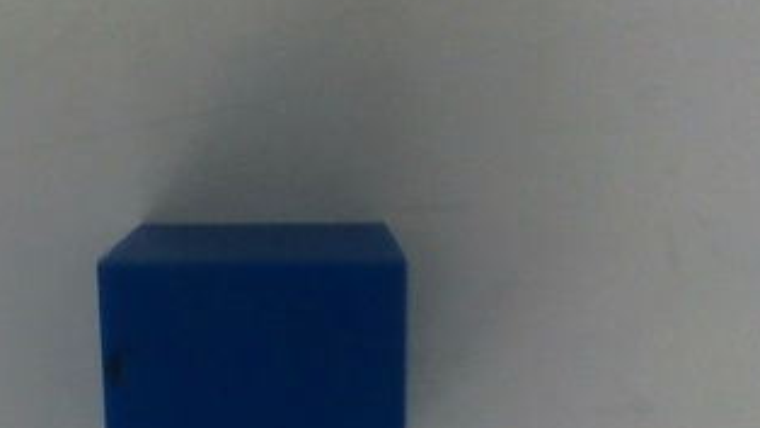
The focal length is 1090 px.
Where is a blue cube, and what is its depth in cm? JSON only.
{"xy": [255, 310], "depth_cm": 17.0}
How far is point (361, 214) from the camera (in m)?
0.212
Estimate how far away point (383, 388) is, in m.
0.174
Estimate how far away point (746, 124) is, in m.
0.207
